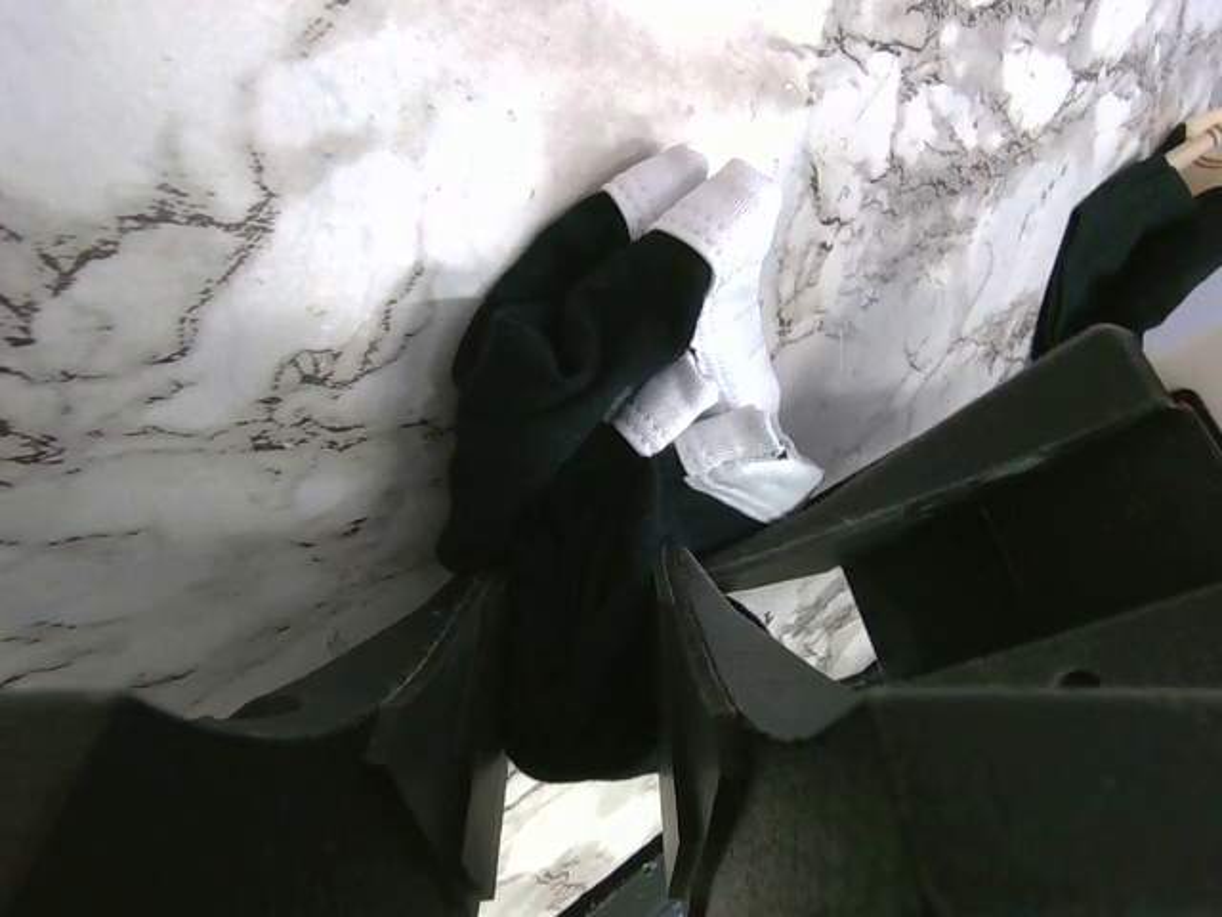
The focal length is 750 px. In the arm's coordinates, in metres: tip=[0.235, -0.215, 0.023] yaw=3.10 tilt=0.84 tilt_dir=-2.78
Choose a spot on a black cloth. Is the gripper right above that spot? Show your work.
Black cloth: at (1138, 247)
Going straight down, the gripper lands at: (536, 531)
Offset right in the image ~ 0.413 m
Offset up in the image ~ -0.022 m (measured parallel to the ground, though from here the point appears above the landing spot)
Image right, in the arm's axes = (cos(yaw), sin(yaw)) = (cos(3.10), sin(3.10)) = (-0.999, 0.042)
Image up, in the arm's axes = (-sin(yaw), cos(yaw)) = (-0.042, -0.999)
Move = offset right * image right + offset up * image up = 0.413 * (-0.999, 0.042) + (-0.022) * (-0.042, -0.999) = (-0.412, 0.039) m
Target = tip + move = (0.235, -0.215) + (-0.412, 0.039) = (-0.177, -0.176) m
Distance to move = sqrt((-0.412)**2 + 0.039**2) = 0.414 m
Lined up (within 0.02 m)? 0.414 >= 0.02, so no
